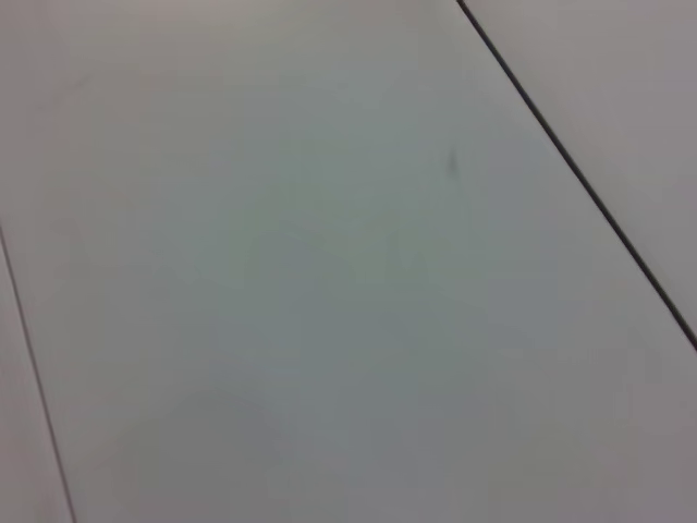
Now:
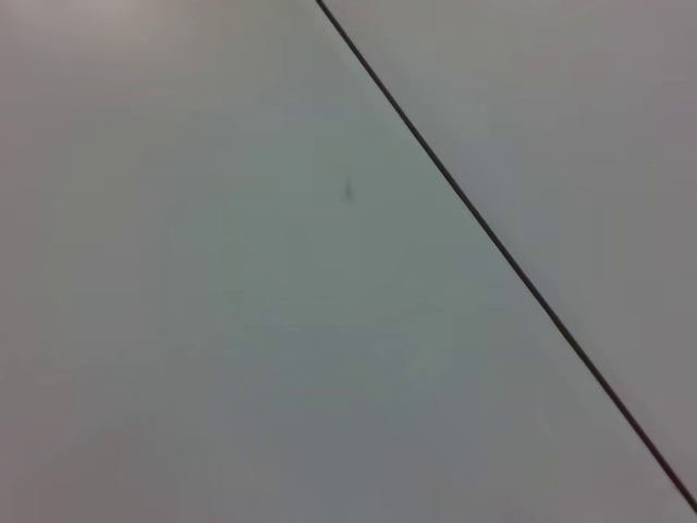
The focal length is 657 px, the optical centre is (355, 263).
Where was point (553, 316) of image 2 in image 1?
[672, 316]
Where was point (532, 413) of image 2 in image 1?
[641, 419]
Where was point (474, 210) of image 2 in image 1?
[588, 195]
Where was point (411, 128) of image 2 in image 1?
[522, 103]
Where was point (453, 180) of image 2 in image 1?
[566, 161]
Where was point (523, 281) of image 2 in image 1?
[640, 275]
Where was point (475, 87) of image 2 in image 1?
[597, 60]
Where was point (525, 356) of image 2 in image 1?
[637, 357]
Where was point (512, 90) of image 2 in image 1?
[640, 65]
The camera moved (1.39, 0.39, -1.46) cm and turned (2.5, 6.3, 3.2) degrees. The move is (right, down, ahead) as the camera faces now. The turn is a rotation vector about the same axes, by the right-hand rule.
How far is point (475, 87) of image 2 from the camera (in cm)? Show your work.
Match in image 1: (597, 60)
Lens distortion: small
Without the rotation = (597, 60) rotated by (-2.5, -6.3, -3.2) degrees = (505, 86)
Disparity in x = 505 - 475 = 30 px
Pixels from centre = 505 - 355 = 150 px
Depth = (focal length * move right - pixels from centre * move ahead) / disparity = (657 * 1.39 - 150 * (-1.46)) / 30 = (913.23 - (-219)) / 30 = 1132.23 / 30 = 37.7 cm
